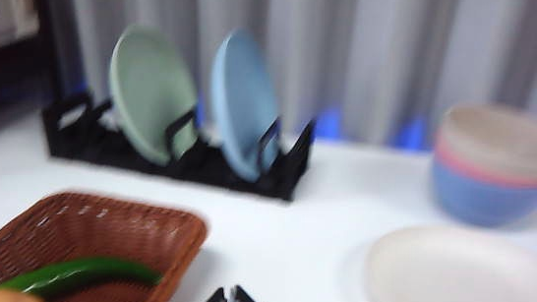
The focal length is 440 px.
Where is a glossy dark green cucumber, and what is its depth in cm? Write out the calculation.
Position in the image: (76, 273)
Endpoints: (75, 258), (79, 290)
Apparent size = sqrt((79 - 75)^2 + (290 - 258)^2) = 32 px
Real size ≈ 3.4 cm
Depth = focal length * real size / apparent size = 440 * 3.4 / 32 = 46.8 cm
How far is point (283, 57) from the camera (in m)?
0.757
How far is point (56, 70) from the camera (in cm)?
86.9
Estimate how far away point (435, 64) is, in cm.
71.7
